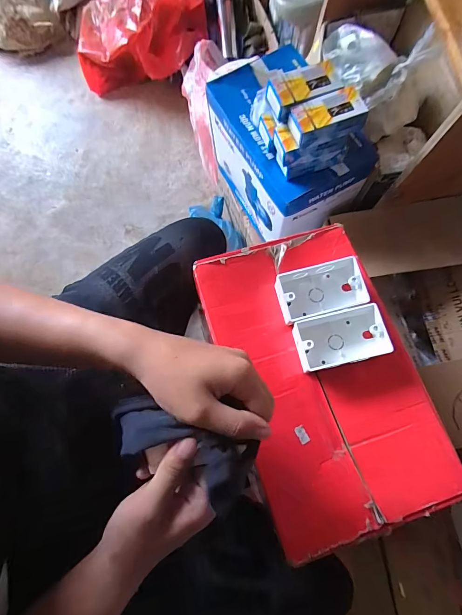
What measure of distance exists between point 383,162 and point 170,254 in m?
0.540

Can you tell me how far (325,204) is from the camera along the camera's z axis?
0.660m

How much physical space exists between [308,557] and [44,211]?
45.24 inches

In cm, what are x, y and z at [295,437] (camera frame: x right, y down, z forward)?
(7.8, 15.9, 40.7)

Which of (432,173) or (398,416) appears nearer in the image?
(398,416)

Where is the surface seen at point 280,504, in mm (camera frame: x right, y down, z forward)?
(55, 221, 375)

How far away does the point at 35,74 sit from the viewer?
3.912 ft

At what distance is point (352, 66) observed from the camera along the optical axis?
2.104 feet

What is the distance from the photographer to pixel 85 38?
1.054m

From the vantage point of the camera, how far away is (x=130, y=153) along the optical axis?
3.761ft

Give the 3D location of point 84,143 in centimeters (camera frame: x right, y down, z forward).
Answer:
(-49.7, -55.5, 113.6)

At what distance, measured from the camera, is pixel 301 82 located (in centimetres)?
51.5

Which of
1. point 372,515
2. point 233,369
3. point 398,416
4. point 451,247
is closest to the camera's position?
point 233,369

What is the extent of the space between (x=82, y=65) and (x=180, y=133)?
0.390 m

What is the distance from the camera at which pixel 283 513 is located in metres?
0.372

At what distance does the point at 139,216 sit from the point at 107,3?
65.6 cm

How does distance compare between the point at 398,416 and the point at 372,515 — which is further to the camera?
the point at 398,416

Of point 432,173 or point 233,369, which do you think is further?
point 432,173

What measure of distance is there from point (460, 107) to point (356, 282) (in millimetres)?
276

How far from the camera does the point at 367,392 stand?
0.427 m

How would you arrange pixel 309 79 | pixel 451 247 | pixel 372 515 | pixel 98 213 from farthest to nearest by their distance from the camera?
pixel 98 213, pixel 451 247, pixel 309 79, pixel 372 515

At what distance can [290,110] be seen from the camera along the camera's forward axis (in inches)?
20.25

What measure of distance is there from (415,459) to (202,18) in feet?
4.464
